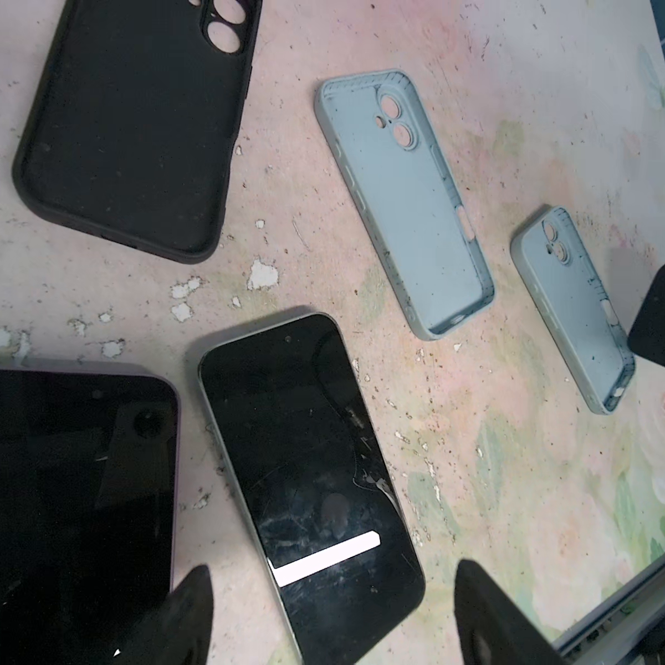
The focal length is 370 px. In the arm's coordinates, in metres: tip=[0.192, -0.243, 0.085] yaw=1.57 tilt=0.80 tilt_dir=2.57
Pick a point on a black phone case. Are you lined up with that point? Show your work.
Black phone case: at (123, 158)
Spot straight below the gripper: (245, 524)
Error right in the image ≈ -0.056 m
Error up in the image ≈ 0.141 m
Image right, in the arm's axes = (cos(yaw), sin(yaw)) = (cos(1.57), sin(1.57)) = (0.001, 1.000)
Image up, in the arm's axes = (-sin(yaw), cos(yaw)) = (-1.000, 0.001)
Move = error right × image right + error up × image up = -0.056 × (0.001, 1.000) + 0.141 × (-1.000, 0.001) = (-0.141, -0.056) m
Goal = tip + move = (0.192, -0.243) + (-0.141, -0.056) = (0.051, -0.299) m
Distance to move = √((-0.141)² + (-0.056)²) = 0.152 m
Lined up (within 0.02 m)? 0.152 ≥ 0.02, so no
